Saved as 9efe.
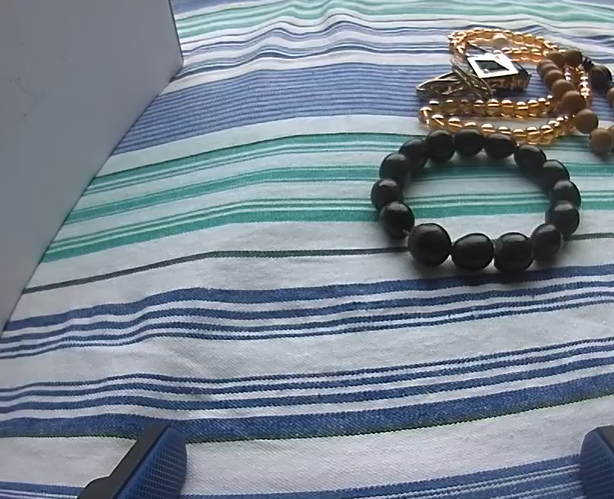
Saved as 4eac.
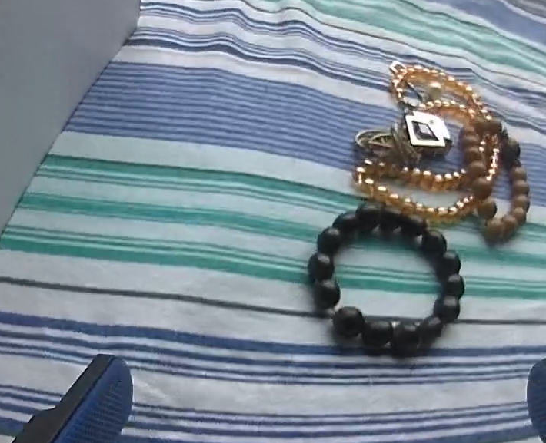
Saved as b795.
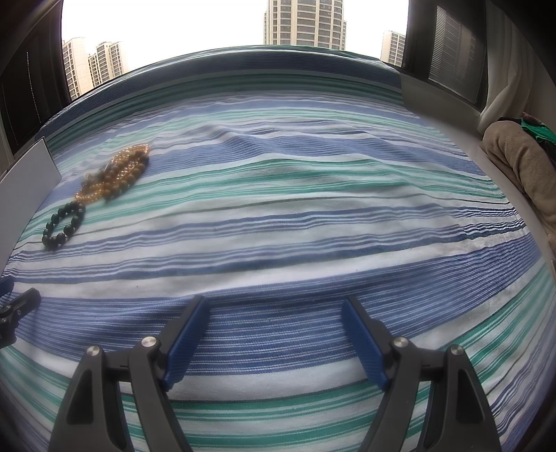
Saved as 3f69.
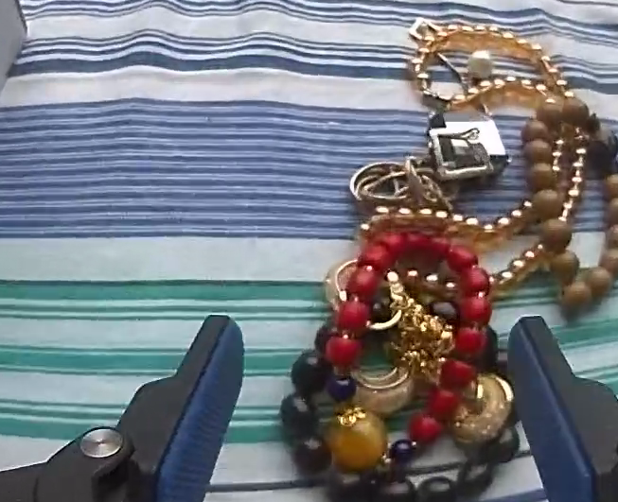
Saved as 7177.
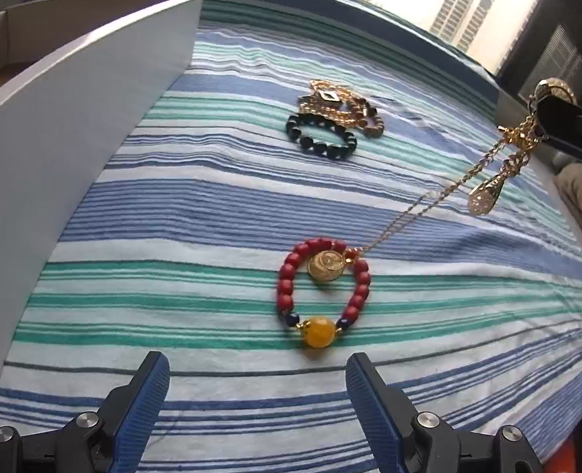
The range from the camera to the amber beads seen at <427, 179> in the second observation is twenty-four centimetres.
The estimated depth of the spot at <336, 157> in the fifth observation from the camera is twenty-nine centimetres.
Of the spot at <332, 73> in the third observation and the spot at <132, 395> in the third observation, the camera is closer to the spot at <132, 395> in the third observation.
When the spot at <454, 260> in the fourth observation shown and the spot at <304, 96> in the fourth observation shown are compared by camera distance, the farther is the spot at <304, 96> in the fourth observation shown.
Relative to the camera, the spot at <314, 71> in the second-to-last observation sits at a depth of twenty-one centimetres.
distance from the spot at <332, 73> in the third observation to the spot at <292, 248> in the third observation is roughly fifty-four centimetres
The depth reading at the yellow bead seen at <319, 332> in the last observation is fifteen centimetres.
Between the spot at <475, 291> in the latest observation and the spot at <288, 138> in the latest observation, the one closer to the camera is the spot at <475, 291> in the latest observation.
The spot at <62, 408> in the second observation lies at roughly nine centimetres from the camera.
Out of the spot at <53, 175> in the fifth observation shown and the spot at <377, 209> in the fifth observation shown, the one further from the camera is the spot at <377, 209> in the fifth observation shown.
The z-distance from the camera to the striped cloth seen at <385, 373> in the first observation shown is twelve centimetres.
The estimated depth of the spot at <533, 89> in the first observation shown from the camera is twenty centimetres.
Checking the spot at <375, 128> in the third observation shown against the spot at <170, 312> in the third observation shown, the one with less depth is the spot at <170, 312> in the third observation shown.
